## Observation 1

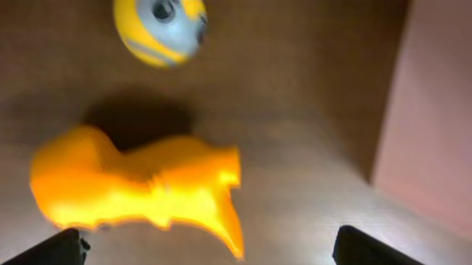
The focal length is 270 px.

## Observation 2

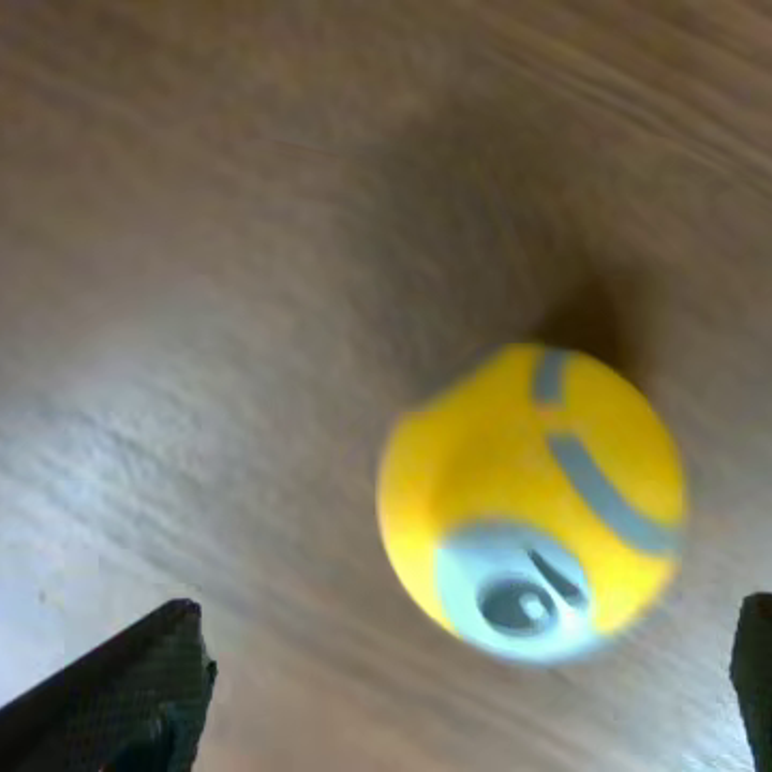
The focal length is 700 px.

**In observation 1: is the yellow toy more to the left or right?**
left

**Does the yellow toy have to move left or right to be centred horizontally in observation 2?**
left

